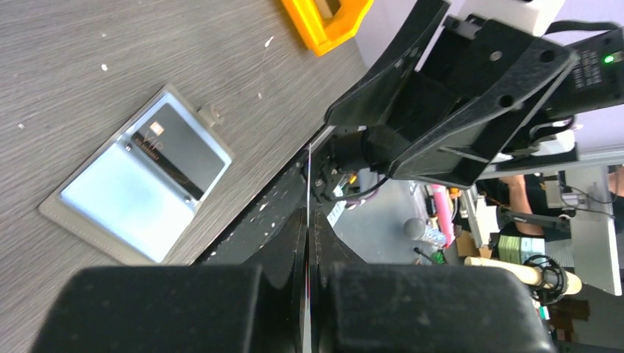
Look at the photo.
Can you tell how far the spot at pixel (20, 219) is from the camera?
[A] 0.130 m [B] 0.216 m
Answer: B
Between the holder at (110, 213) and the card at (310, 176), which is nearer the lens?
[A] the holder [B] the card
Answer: A
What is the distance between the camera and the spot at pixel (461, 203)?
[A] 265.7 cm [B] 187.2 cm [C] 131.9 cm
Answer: C
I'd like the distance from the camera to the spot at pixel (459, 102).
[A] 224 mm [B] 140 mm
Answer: A
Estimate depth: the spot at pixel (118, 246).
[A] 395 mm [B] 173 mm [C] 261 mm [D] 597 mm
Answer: C
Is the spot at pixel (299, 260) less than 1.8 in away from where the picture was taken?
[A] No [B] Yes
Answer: A
